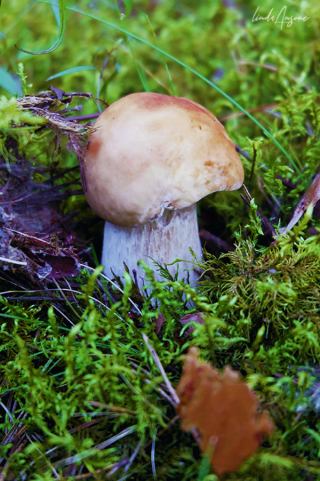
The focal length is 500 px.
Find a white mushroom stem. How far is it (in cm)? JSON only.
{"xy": [154, 245], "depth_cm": 23.5}
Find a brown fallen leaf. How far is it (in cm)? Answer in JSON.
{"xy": [221, 412], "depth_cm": 15.3}
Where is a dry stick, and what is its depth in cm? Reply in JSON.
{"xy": [161, 369], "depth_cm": 18.5}
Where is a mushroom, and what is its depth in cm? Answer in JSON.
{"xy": [156, 179], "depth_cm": 20.6}
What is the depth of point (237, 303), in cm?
20.3
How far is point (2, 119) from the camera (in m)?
0.21
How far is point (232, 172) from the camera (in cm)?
22.0
